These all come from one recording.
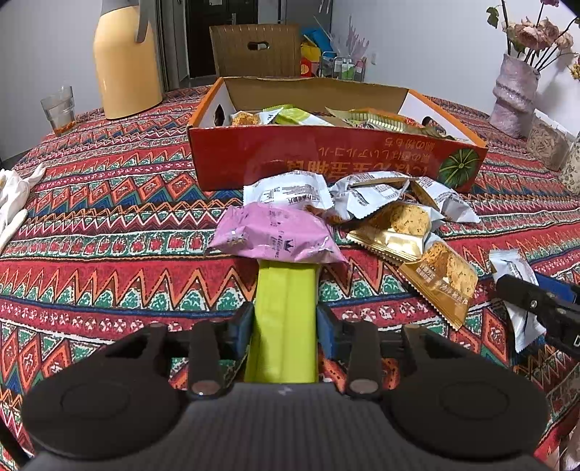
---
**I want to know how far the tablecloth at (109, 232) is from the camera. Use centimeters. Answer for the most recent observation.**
21.7

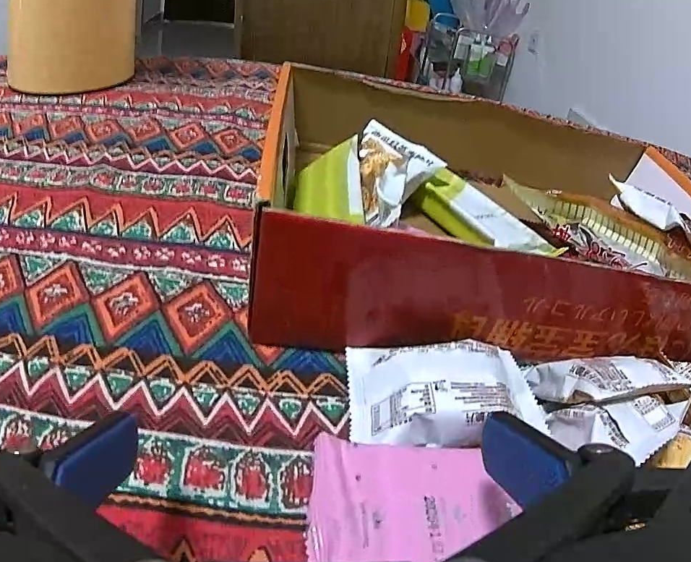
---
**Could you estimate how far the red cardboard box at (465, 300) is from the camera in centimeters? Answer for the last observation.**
22.5

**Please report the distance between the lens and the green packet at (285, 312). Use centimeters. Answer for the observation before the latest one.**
14.9

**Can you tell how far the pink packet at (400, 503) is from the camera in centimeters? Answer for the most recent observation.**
16.5

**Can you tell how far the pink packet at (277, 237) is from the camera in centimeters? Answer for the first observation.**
15.9

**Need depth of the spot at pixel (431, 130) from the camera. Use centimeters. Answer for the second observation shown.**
41.3

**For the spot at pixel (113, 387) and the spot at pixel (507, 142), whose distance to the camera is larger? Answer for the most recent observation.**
spot at pixel (507, 142)

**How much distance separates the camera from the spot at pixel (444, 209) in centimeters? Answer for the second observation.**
34.6

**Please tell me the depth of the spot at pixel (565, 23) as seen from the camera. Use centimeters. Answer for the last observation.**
154.7

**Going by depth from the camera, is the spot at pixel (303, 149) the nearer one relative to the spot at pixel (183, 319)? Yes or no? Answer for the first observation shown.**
no

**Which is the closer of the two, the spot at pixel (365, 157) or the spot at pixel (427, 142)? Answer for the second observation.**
spot at pixel (365, 157)

